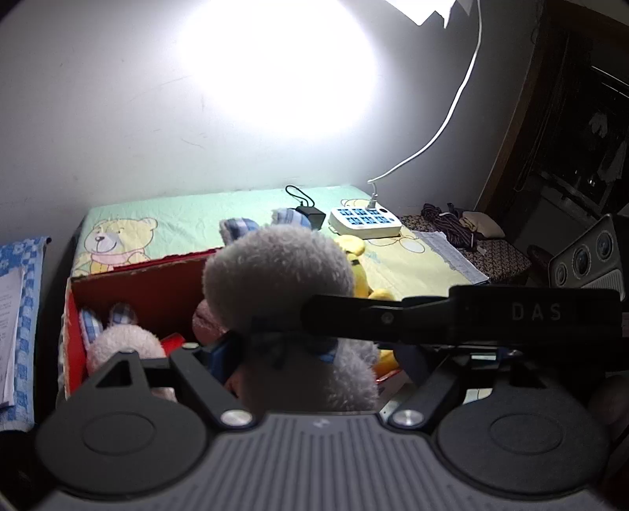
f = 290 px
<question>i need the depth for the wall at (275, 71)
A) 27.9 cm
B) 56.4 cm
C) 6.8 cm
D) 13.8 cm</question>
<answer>B</answer>
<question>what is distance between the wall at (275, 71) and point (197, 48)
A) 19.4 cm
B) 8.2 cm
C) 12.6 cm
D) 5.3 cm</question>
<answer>A</answer>
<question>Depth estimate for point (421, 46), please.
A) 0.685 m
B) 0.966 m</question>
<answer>A</answer>
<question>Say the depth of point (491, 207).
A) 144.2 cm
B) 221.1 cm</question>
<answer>A</answer>
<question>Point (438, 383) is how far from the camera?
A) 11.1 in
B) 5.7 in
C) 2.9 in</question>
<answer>C</answer>
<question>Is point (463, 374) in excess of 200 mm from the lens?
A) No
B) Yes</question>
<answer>A</answer>
